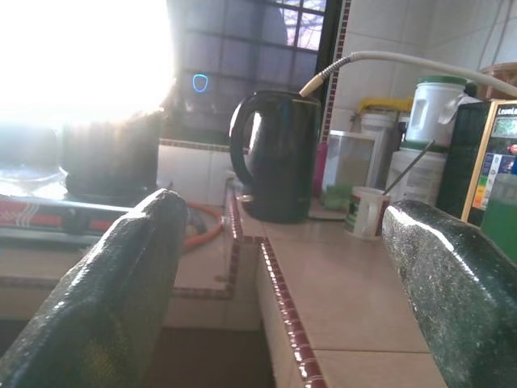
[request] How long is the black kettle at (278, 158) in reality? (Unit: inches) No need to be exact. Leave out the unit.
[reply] 10
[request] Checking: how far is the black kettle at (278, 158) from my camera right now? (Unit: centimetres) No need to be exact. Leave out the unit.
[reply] 63
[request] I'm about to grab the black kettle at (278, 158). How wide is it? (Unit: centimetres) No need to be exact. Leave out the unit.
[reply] 17
